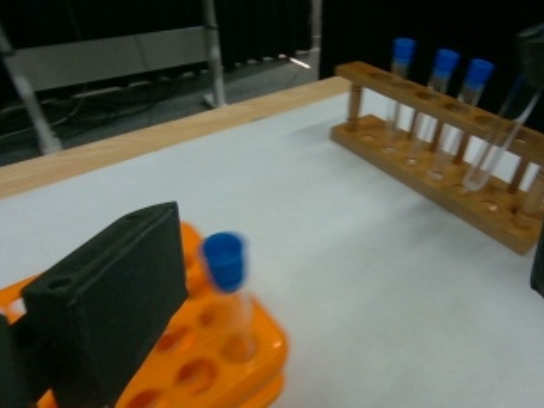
Query: length the blue cap at [221, 245] please
Reply in plain English.
Result: Approximately 2.1 cm.
Query: the blue cap at [221, 245] how wide
Reply in plain English.
Result: I'd estimate 1.2 cm.
Query: Estimate the distance from the camera to the wooden rack at [502, 208]. Reply in plain English.
Result: Depth: 32.6 cm.
